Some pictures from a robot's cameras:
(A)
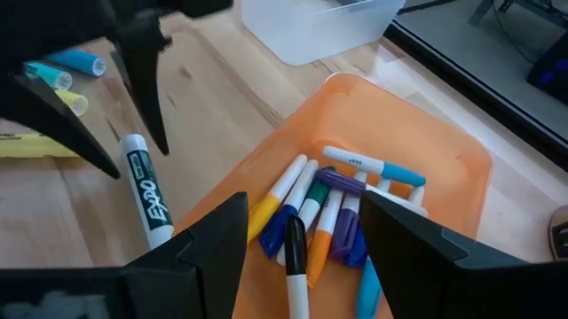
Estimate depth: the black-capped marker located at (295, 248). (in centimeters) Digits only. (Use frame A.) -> 18.2
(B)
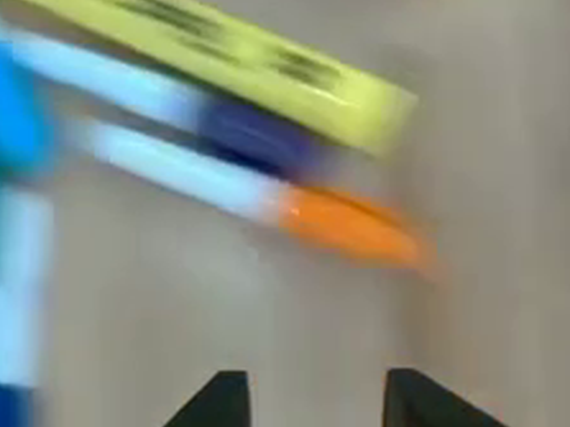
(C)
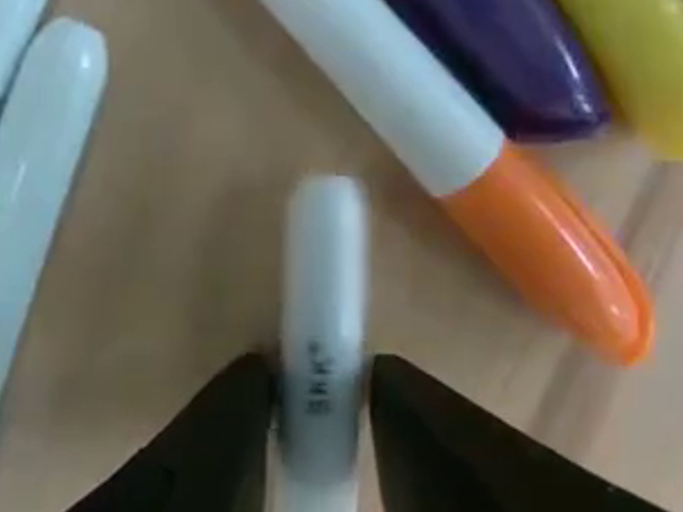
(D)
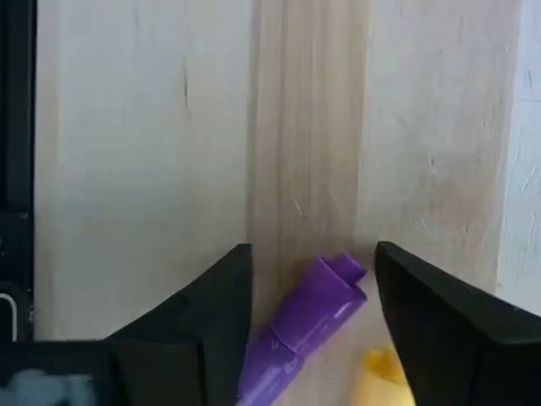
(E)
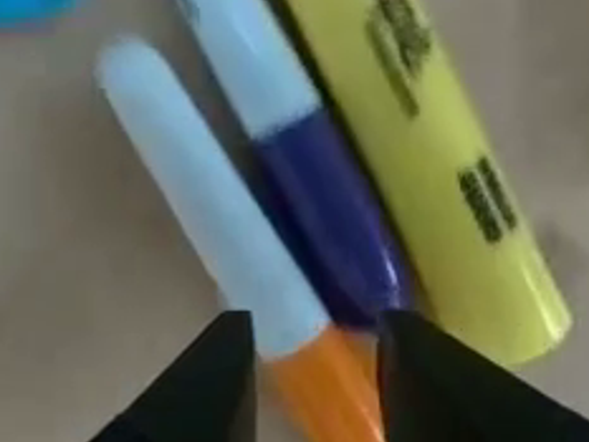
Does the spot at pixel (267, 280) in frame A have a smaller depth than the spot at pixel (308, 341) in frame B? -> yes
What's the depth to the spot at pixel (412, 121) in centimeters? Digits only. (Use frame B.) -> 22.3
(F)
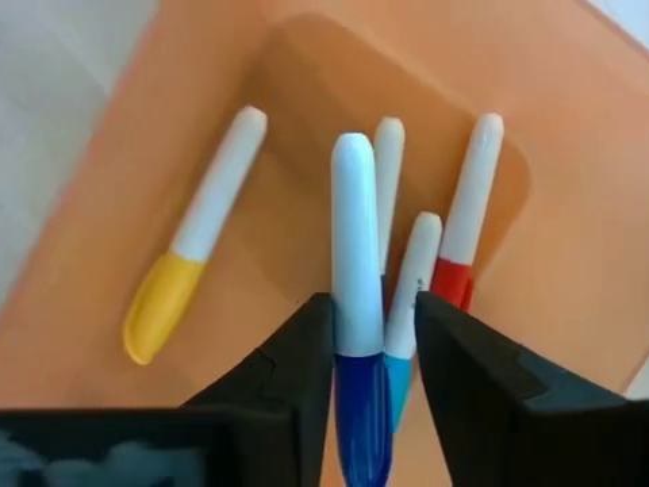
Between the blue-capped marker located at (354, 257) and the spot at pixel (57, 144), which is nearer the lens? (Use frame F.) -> blue-capped marker located at (354, 257)
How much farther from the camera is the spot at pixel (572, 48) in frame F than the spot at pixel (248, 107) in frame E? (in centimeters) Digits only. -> 3.3
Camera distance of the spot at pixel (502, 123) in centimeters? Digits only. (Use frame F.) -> 15.1
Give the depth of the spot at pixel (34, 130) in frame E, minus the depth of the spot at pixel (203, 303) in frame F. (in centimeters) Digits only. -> -3.4
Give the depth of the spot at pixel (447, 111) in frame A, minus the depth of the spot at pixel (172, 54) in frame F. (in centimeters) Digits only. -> 19.4
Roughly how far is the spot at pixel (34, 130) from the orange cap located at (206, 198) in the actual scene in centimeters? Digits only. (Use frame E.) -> 2.8
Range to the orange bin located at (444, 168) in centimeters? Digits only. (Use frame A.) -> 22.9
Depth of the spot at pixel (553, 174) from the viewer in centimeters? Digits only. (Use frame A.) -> 30.4
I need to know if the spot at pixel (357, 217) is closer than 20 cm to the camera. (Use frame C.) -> yes
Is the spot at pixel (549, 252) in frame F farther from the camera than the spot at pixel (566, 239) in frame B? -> no
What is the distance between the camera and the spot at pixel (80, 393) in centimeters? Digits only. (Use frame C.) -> 10.2
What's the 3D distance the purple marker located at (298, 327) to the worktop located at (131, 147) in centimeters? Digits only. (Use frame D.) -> 6.7
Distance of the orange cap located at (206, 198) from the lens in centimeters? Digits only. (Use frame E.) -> 12.0
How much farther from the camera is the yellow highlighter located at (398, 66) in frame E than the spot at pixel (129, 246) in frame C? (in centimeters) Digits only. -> 2.1
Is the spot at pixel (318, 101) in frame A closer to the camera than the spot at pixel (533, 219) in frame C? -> no
